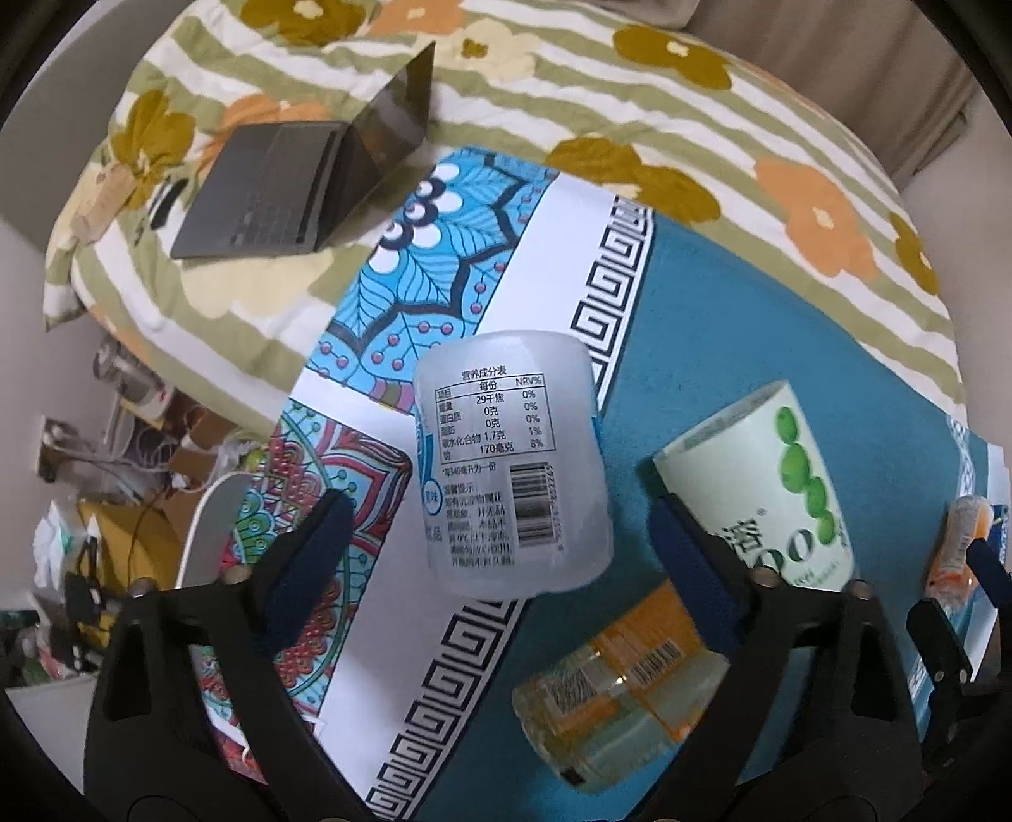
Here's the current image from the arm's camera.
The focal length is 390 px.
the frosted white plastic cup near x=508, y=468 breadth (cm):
5.4
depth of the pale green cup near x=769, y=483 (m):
0.100
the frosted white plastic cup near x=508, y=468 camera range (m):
0.100
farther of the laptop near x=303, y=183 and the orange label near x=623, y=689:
laptop
